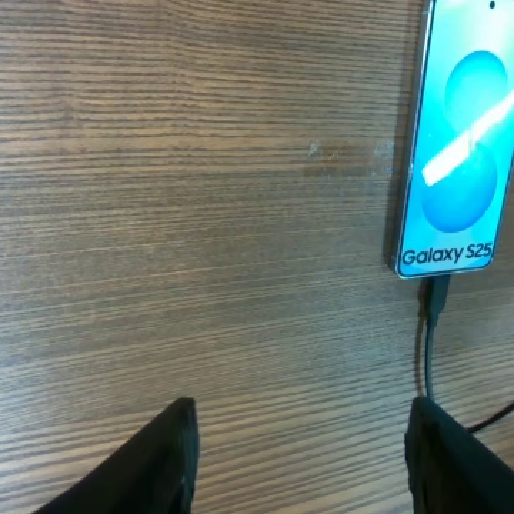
the phone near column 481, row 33 left/right of gripper: Right.
remaining stroke from the gripper tips to the phone: 0.177 m.
the phone height off gripper centerline, wrist view: Up: 0.072 m.
